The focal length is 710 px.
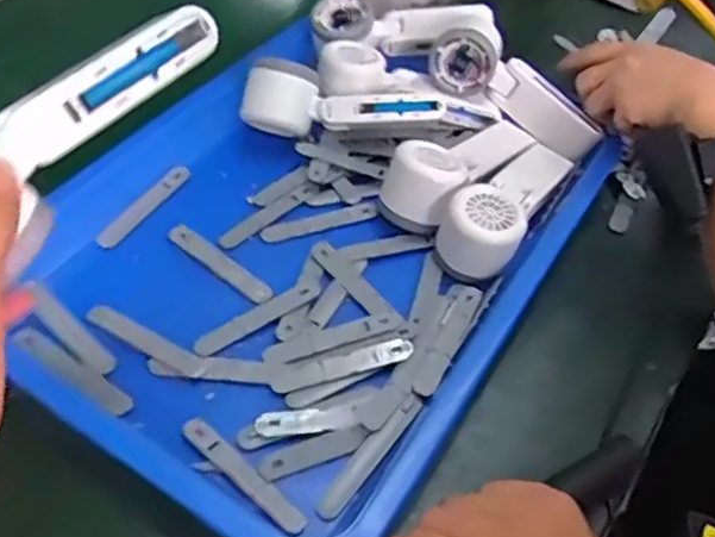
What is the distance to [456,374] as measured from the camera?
0.470 meters

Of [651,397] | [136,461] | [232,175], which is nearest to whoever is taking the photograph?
[136,461]

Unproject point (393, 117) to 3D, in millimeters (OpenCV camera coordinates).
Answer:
(29, -124, 581)

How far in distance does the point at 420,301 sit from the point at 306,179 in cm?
14.5

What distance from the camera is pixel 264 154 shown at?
606mm

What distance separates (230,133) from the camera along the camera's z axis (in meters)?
0.606

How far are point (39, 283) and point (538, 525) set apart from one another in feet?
1.184

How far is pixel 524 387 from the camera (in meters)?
0.482

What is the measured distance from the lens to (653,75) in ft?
1.857

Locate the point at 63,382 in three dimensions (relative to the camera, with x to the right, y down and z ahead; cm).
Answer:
(-18.0, 7.0, 43.9)

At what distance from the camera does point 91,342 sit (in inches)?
18.68

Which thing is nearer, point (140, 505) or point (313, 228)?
point (140, 505)

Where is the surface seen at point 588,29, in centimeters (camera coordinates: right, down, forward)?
(27.3, -28.2, 83.2)

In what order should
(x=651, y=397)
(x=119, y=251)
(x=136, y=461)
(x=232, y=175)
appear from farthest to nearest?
(x=232, y=175), (x=119, y=251), (x=651, y=397), (x=136, y=461)

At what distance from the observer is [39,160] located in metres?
0.290

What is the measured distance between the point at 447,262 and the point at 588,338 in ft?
0.373

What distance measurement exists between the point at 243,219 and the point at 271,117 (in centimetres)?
9.1

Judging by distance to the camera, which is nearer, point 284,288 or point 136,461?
point 136,461

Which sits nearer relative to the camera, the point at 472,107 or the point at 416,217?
the point at 416,217

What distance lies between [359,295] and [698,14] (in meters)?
0.419

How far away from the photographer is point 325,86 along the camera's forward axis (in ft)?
2.018

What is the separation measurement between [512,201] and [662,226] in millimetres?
139

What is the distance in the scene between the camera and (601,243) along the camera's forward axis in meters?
0.578
